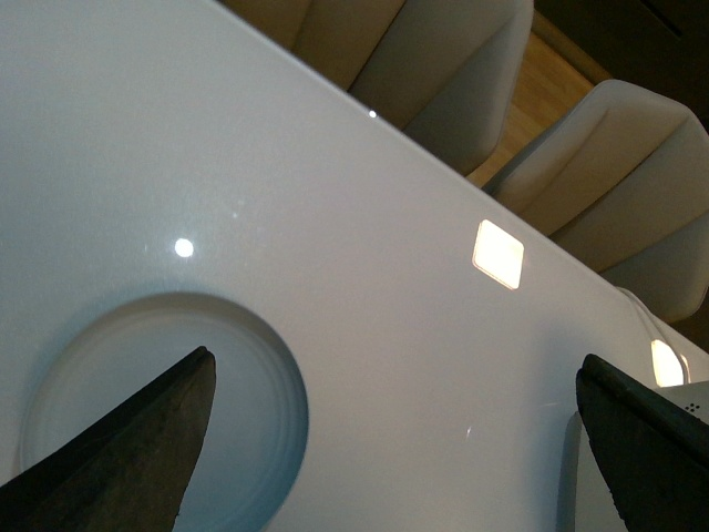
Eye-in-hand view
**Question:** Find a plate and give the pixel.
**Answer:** (227, 388)

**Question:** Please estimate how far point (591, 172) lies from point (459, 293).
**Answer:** ~381 mm

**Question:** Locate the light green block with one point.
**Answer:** Not in the image

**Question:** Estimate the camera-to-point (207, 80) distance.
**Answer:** ~510 mm

